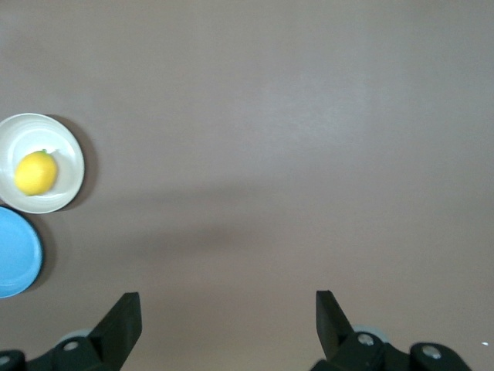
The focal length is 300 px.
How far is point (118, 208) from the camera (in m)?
0.62
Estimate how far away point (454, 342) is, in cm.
63.0
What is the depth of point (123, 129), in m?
0.60
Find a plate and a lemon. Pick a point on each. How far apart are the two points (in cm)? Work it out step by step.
Plate: pixel (26, 133), depth ≈ 59.0 cm
Lemon: pixel (35, 177), depth ≈ 55.0 cm
Difference across the image ≈ 10.0 cm
Depth difference = 59.0 - 55.0 = 4.0 cm
Distance = √(difference across the image² + depth difference²) = √(10.0² + 4.0²) = 10.8 cm
